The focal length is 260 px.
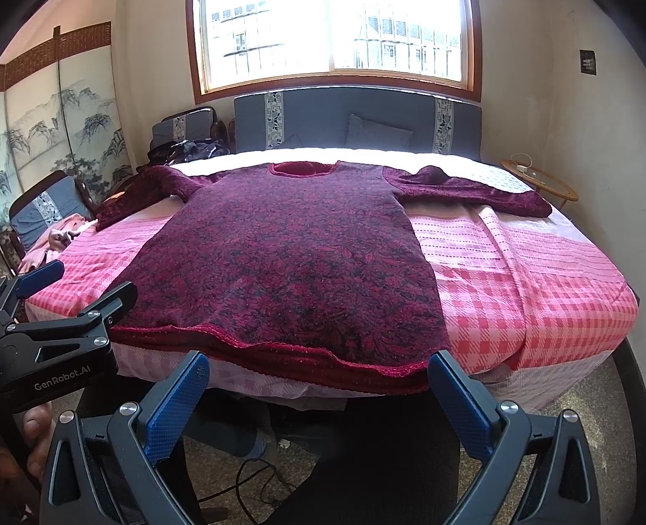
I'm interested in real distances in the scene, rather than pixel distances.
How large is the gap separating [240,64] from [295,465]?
2359 millimetres

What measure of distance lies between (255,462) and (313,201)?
0.720 m

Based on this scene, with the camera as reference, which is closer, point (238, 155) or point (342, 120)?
point (238, 155)

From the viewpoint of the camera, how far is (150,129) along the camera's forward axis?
1.540 metres

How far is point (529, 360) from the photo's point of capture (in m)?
0.206

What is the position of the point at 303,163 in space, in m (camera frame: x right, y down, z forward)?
(-0.044, -0.235, 0.580)

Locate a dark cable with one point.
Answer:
[252, 475]

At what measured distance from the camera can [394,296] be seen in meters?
0.235

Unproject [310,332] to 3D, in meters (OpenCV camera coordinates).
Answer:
(-0.011, 0.060, 0.219)

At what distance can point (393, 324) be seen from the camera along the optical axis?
212mm

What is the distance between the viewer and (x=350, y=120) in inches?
50.67

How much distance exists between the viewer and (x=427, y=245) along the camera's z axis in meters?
0.338

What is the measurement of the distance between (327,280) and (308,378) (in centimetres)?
9.6

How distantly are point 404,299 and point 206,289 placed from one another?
0.633ft

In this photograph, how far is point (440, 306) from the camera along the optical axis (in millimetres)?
219

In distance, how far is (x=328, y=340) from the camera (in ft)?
0.695

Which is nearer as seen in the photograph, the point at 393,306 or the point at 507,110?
the point at 393,306

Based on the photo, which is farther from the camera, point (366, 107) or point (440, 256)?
point (366, 107)
